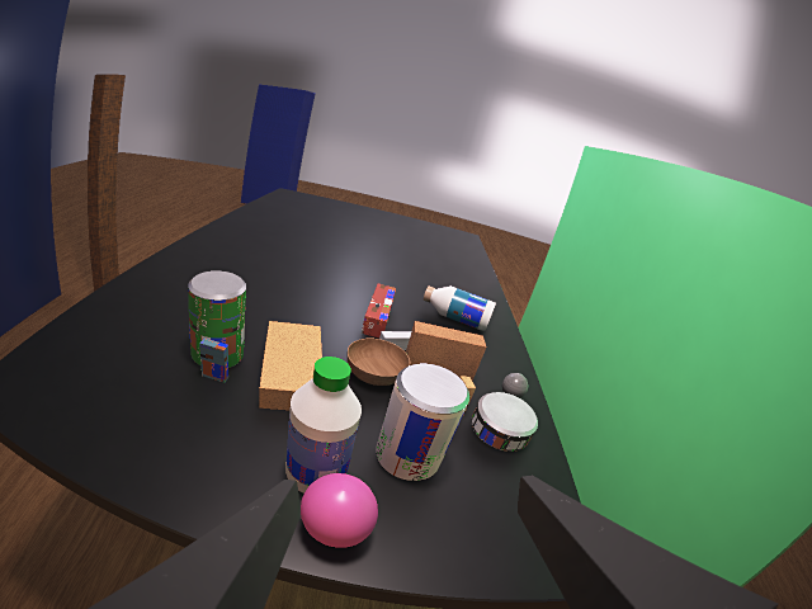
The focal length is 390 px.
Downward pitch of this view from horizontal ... 26 deg
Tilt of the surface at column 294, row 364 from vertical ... 90 deg
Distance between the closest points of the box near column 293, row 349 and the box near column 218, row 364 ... 44 mm
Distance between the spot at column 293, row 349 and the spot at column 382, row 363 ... 135 mm
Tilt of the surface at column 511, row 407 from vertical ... 90 deg
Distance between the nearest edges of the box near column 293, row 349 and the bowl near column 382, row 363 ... 35 mm
